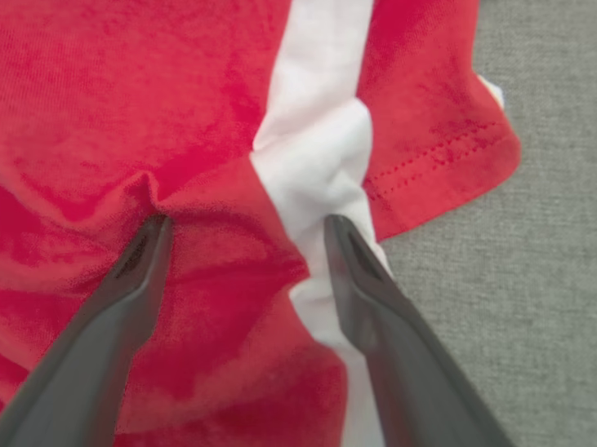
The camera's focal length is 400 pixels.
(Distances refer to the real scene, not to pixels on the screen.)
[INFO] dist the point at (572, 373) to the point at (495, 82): 8.2 centimeters
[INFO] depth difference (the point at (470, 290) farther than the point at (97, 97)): 2.5 centimeters
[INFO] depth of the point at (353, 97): 10.3 centimeters
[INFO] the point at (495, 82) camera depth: 12.7 centimeters
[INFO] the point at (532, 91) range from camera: 12.6 centimeters
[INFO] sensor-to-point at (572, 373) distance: 11.0 centimeters
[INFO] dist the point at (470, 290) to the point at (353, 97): 6.0 centimeters
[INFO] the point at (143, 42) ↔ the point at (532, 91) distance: 11.2 centimeters
